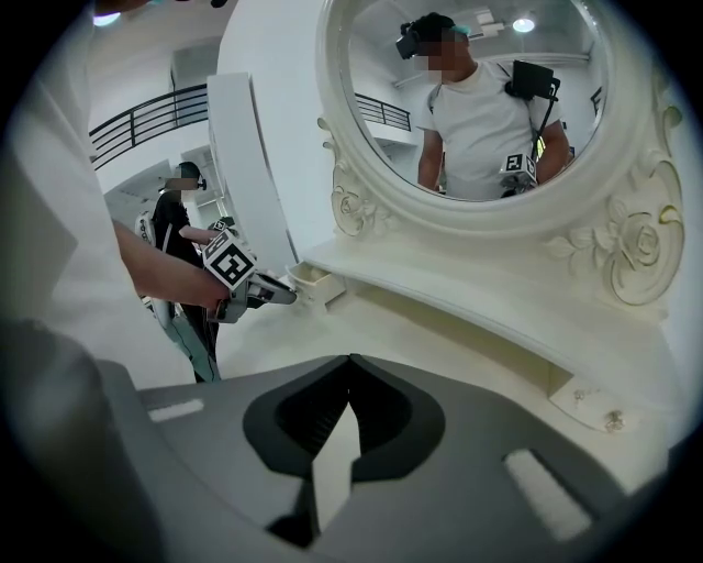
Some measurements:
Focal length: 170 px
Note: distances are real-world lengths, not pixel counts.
the spot at (436, 275) / the spot at (464, 352) distance:
12.6 cm
the spot at (398, 332) range from camera:
27.8 cm
greater camera distance (the spot at (502, 220), the spot at (406, 340)):
the spot at (406, 340)
estimated depth of the spot at (436, 275):
23.9 cm
camera depth of the spot at (473, 258):
22.5 cm
the spot at (473, 383) or the spot at (464, 352) in front:
the spot at (473, 383)
Distance (the spot at (502, 220), the spot at (406, 340)):
22.9 cm
